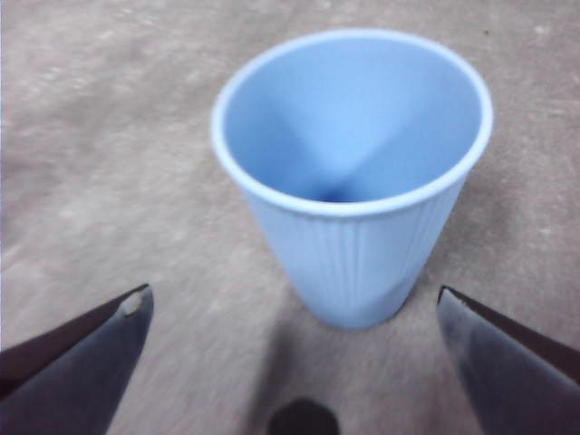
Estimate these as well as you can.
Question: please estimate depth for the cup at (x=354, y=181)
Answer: 187 millimetres

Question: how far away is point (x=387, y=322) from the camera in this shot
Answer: 191 millimetres

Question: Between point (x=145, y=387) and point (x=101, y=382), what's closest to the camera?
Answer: point (x=101, y=382)

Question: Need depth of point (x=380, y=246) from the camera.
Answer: 116 millimetres

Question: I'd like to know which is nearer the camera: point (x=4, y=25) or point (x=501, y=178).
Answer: point (x=501, y=178)

